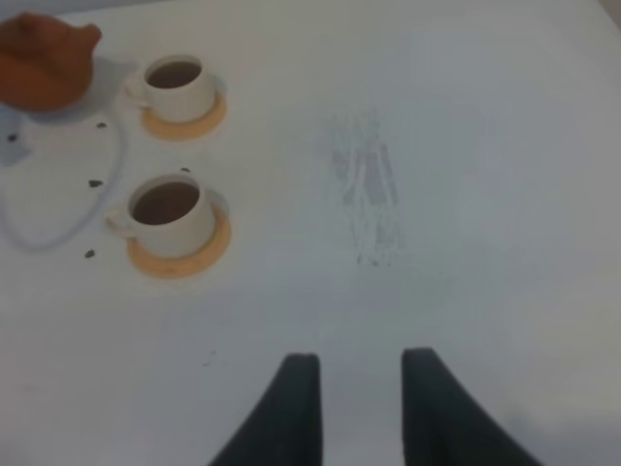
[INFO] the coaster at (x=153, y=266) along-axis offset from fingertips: 0.282 metres
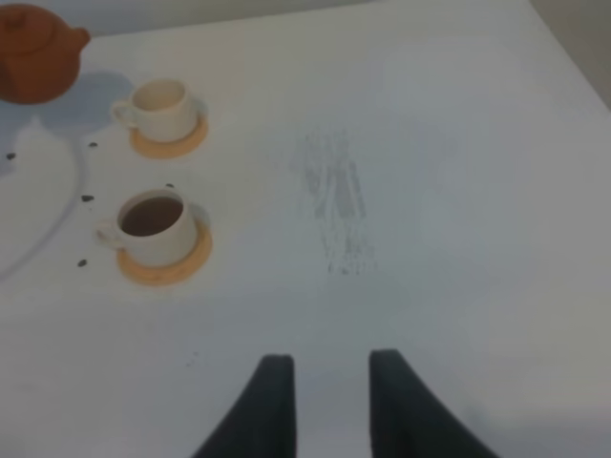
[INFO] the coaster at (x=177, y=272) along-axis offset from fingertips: 0.280 metres
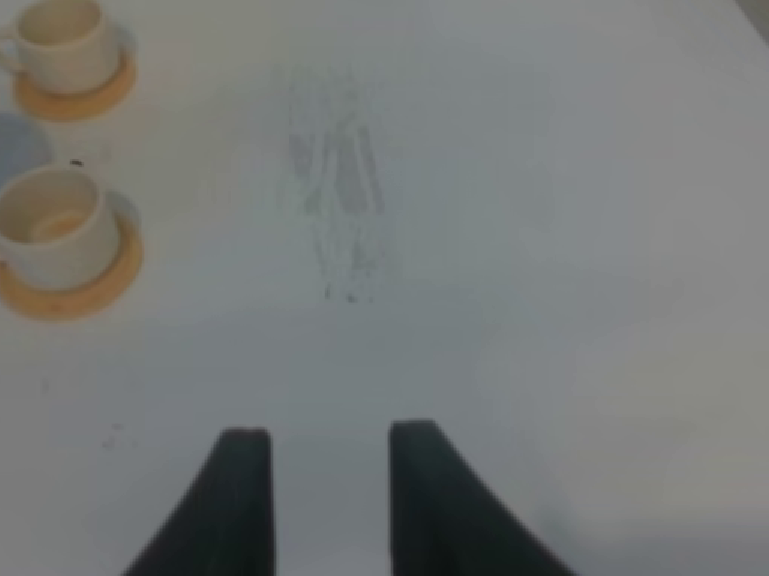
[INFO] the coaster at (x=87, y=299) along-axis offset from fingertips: 0.280 metres
